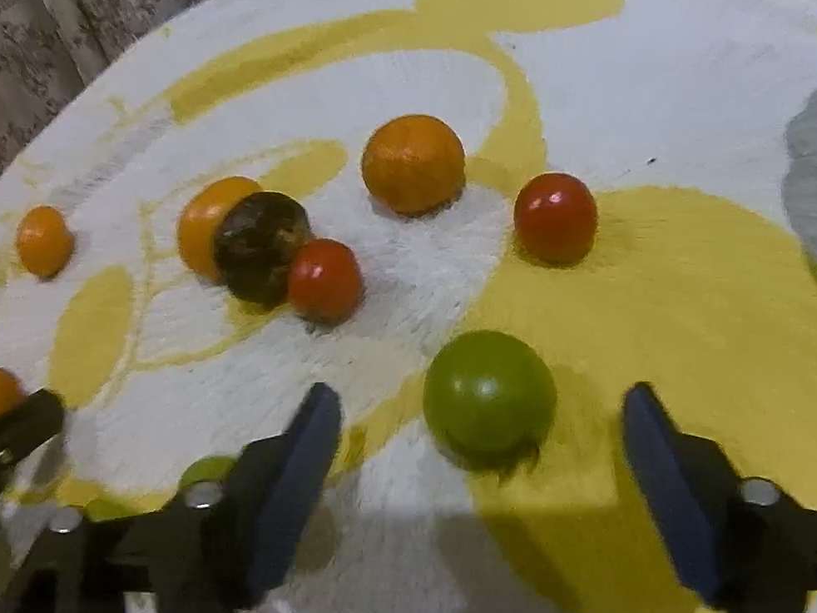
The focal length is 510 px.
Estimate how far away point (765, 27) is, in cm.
25.1
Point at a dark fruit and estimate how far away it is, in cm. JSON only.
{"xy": [261, 249], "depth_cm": 16.4}
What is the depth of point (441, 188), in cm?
19.1
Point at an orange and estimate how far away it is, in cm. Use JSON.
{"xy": [412, 165], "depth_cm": 18.4}
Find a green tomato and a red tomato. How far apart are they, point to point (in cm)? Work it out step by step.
Green tomato: at (490, 409), depth ≈ 12.0 cm
Red tomato: at (555, 219), depth ≈ 16.4 cm
Difference in the image plane ≈ 5.4 cm
Depth difference = 16.4 - 12.0 = 4.4 cm
Total distance = √(difference in the image plane² + depth difference²) = √(5.4² + 4.4²) = 7.0 cm
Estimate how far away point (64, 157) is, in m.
0.290
